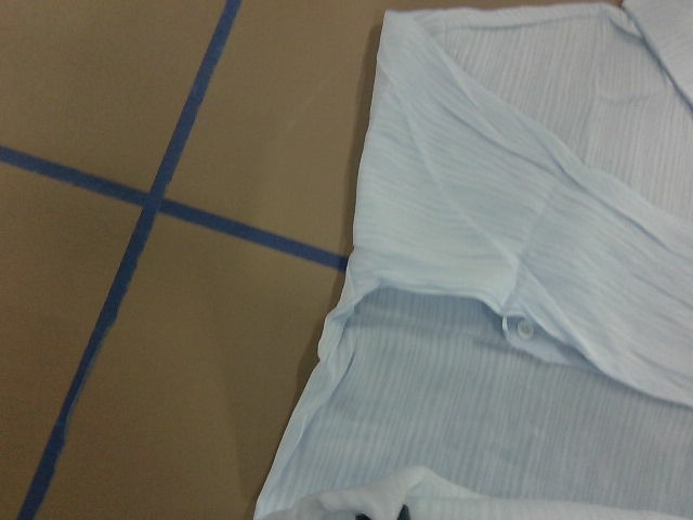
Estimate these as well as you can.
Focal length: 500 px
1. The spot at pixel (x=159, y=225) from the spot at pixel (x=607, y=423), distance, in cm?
It comes to 31.6 cm.
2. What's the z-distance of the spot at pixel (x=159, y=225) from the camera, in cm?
Estimated at 31.4 cm.
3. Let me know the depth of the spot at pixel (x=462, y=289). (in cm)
Maybe 32.3 cm.
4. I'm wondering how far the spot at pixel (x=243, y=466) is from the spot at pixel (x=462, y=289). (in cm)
The distance is about 17.1 cm.
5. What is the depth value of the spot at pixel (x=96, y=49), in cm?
Approximately 33.3 cm.
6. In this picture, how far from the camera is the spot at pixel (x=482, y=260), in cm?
33.7 cm, roughly.
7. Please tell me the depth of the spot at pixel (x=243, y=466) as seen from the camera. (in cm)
Depth: 29.2 cm.
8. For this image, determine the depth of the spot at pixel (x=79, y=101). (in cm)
The camera is 32.4 cm from the spot at pixel (x=79, y=101).
